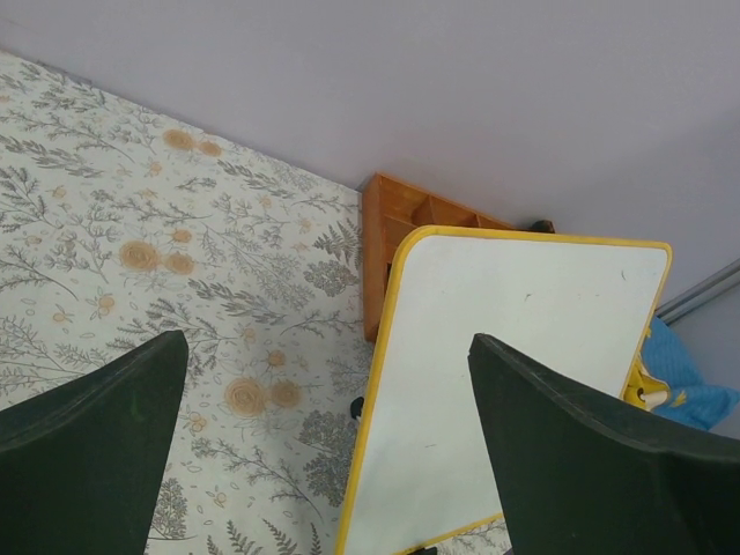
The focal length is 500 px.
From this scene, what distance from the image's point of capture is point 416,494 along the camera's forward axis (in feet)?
1.302

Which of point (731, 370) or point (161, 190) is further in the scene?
point (731, 370)

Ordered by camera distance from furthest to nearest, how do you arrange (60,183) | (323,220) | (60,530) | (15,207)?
1. (323,220)
2. (60,183)
3. (15,207)
4. (60,530)

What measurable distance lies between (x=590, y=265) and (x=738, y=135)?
0.440 m

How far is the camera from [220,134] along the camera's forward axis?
0.667 meters

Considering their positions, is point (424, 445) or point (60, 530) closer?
point (60, 530)

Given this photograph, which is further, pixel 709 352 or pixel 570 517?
pixel 709 352

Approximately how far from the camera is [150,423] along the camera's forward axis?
0.116 m

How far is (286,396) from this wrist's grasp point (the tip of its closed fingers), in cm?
35.1

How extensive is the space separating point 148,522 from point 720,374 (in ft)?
3.257

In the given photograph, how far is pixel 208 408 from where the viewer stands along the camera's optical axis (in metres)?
0.434

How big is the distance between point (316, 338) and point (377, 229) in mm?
179

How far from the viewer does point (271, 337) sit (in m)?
0.512

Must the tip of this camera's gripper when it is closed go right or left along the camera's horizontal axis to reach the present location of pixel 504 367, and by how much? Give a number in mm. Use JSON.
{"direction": "right", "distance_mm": 44}

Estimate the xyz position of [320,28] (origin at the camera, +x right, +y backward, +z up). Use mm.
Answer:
(-57, -564, 284)

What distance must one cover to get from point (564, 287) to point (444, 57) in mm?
330

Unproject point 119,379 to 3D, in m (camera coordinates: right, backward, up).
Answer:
(-0.052, -0.100, -0.021)

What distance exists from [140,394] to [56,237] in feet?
1.428

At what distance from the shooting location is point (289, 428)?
0.461 m

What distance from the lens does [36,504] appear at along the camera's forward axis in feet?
0.231

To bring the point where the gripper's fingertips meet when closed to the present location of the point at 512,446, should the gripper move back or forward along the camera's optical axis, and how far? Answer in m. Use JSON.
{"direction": "back", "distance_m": 0.031}

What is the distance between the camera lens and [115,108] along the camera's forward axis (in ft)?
1.973

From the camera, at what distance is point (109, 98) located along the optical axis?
60.6 cm

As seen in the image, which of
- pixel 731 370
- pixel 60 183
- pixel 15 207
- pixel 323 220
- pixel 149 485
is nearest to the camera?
pixel 149 485

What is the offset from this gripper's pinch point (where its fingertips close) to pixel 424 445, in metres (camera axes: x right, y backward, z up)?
(0.053, -0.234, -0.109)

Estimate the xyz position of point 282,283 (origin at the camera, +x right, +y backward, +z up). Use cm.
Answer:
(-10.1, -56.2, -0.7)

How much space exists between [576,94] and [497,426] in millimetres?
619
